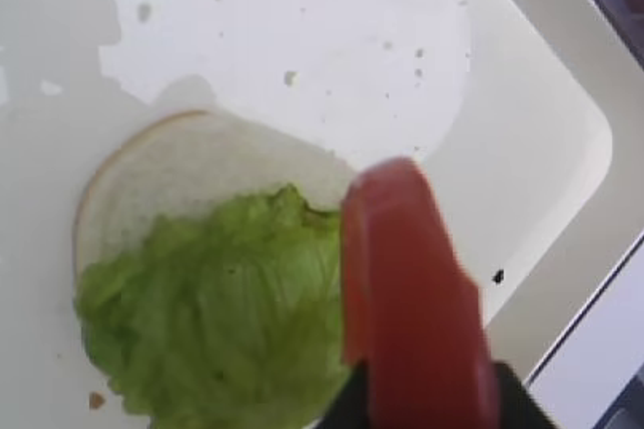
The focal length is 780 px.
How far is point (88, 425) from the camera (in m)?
0.218
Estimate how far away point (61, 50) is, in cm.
19.3
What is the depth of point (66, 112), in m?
0.196
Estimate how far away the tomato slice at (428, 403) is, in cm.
10.2
